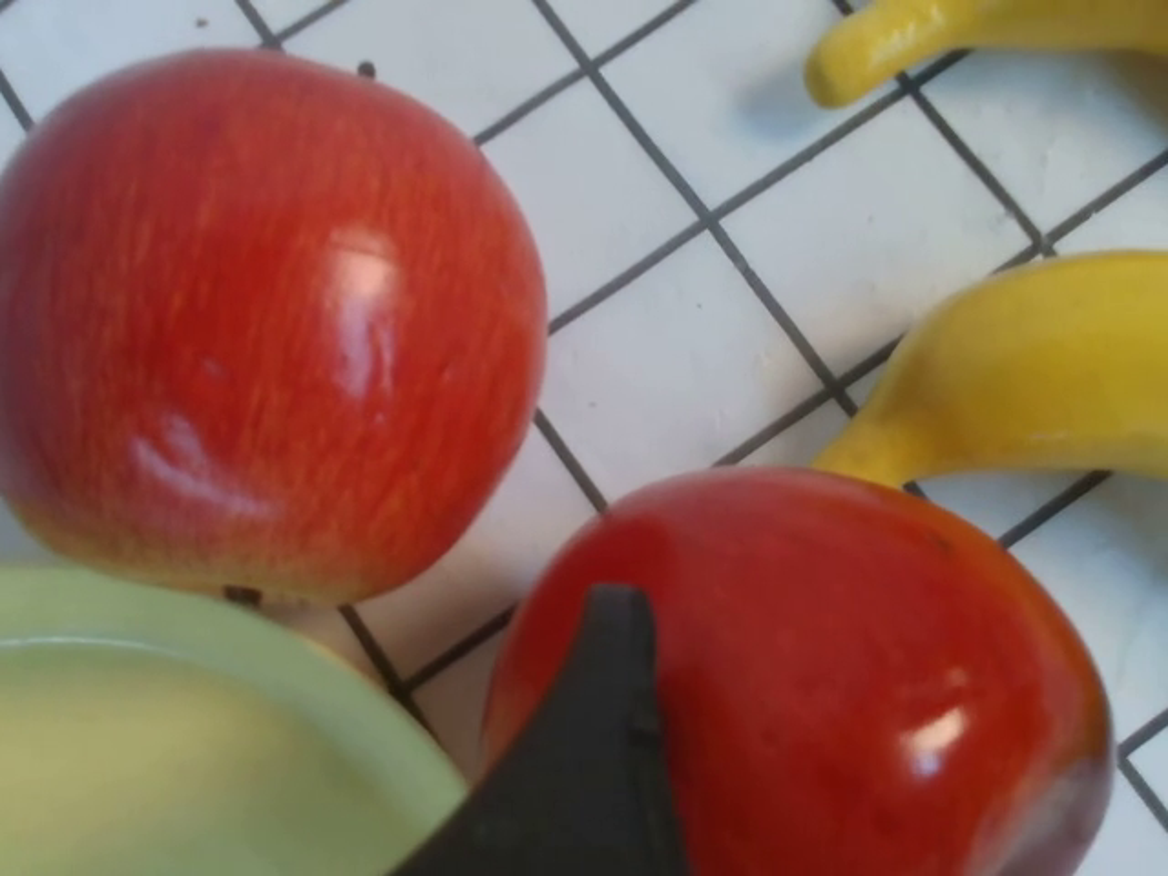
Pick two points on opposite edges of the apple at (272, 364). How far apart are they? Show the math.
Real size ~ 7.1 cm
Endpoints: (272, 53), (272, 594)
Size in pixels = 594 - 53 = 541 px
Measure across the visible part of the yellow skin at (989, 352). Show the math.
Real size ~ 2.8 cm
Endpoints: (987, 280), (993, 468)
Size in pixels = sqrt((993 - 987)**2 + (468 - 280)**2) = 188 px
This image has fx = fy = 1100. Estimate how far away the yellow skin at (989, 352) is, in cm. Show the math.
Distance from the camera = focal length * real size / size in pixels = 1100 * 2.8 / 188 = 16.4 cm
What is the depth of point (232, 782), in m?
0.185
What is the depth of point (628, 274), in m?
0.204
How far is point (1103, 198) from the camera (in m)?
0.203
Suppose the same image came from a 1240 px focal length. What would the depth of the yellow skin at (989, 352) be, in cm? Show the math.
Distance from the camera = focal length * real size / size in pixels = 1240 * 2.8 / 188 = 18.5 cm
